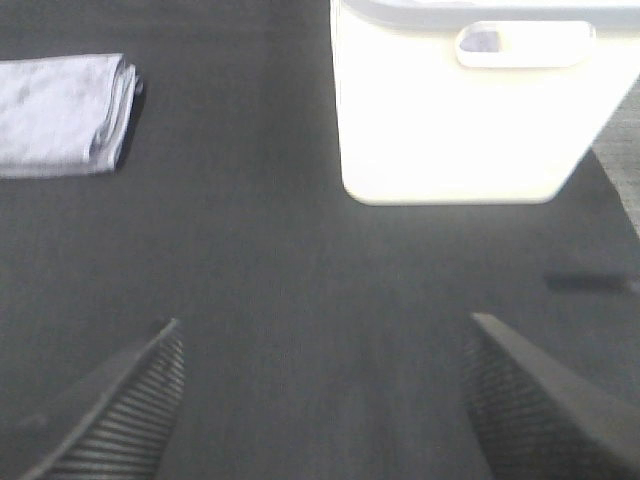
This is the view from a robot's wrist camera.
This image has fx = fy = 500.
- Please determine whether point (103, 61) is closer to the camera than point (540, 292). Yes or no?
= No.
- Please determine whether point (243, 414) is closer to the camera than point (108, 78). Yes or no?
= Yes.
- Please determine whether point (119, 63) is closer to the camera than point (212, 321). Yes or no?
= No.
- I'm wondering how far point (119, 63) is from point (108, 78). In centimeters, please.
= 2.8
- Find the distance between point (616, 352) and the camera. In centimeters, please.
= 39.1
